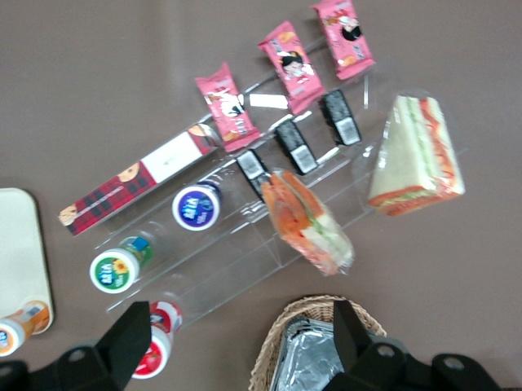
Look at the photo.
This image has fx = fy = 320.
Measured along the approach axis, the fingertips are short of the sandwich by 17.1 cm.
For a straight-on approach to the sandwich, shift the end effector 16.0 cm right and 6.9 cm up.
